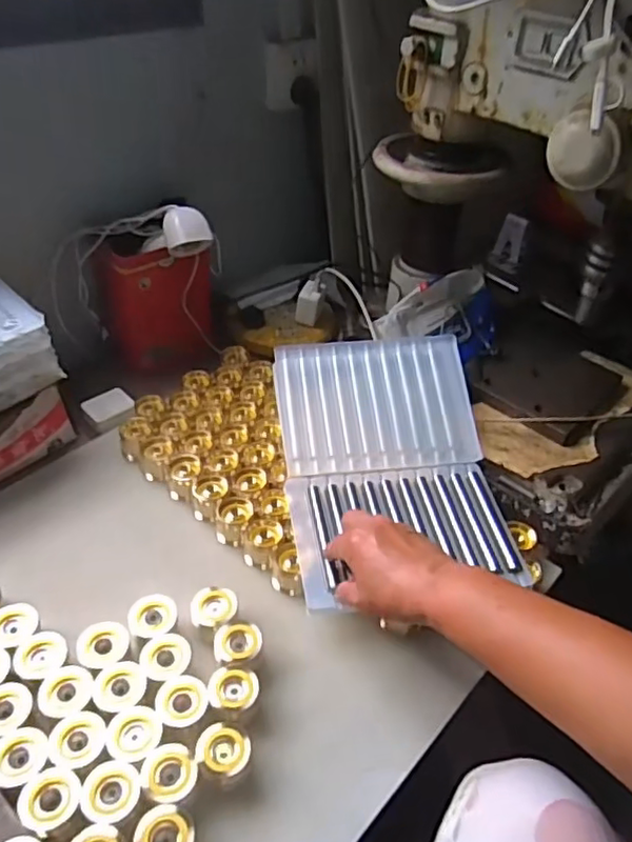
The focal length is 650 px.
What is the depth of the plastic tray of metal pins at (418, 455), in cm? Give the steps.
Edges: (304, 345), (334, 610)
True size ≈ 28.6 cm
Size in the image = sqrt((334 - 304)^2 + (610 - 345)^2) = 267 px
Distance = focal length * true size / size in the image = 650 * 28.6 / 267 = 69.6 cm
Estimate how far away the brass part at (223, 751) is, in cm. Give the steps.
Edges: (223, 723), (223, 780)
True size ≈ 4.4 cm
Size in the image = 780 - 723 = 57 px
Distance = focal length * true size / size in the image = 650 * 4.4 / 57 = 50.2 cm
